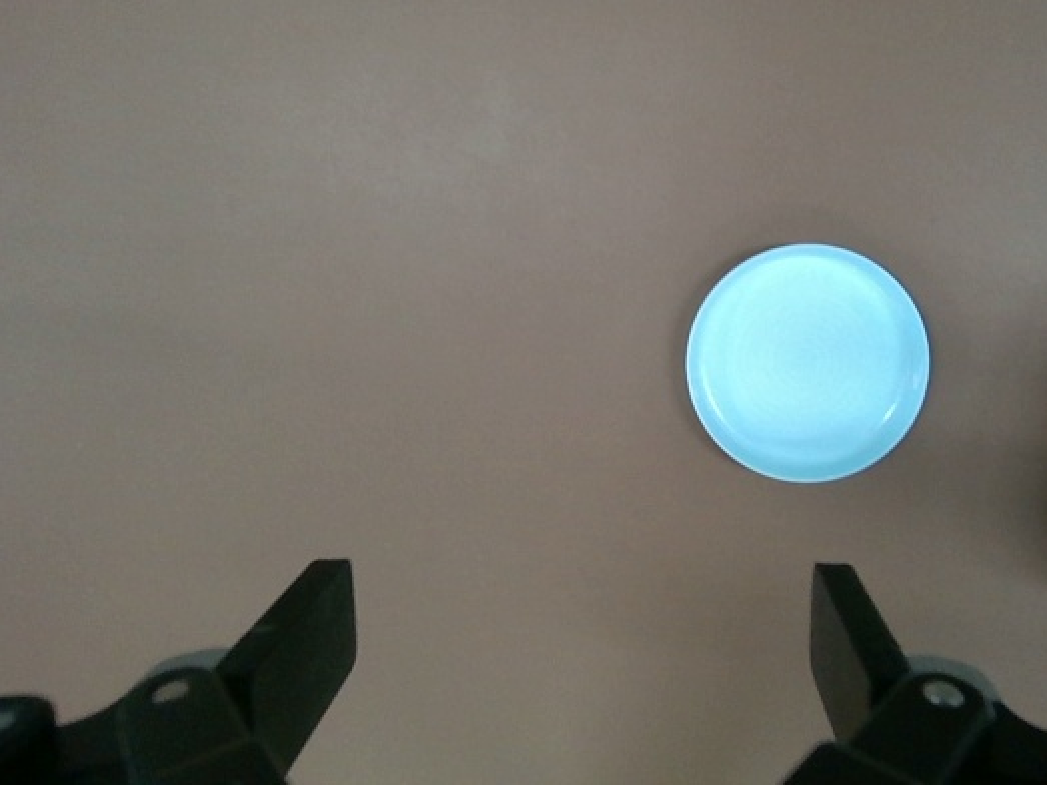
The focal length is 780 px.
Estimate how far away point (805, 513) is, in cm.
63.2
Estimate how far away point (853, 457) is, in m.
0.614
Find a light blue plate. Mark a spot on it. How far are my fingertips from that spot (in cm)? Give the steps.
Where the fingertips would meet: at (582, 606), depth ≈ 16.4 cm
Light blue plate: at (809, 363), depth ≈ 61.4 cm
Forward = object depth - fingertip depth = 61.4 - 16.4 = 45.0 cm
Right of the fingertips ≈ 15.2 cm
Down from the fingertips ≈ -2.2 cm
Total distance = √(forward² + right² + down²) = √(45.0² + 15.2² + (-2.2)²) = 47.5 cm
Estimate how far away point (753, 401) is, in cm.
62.1
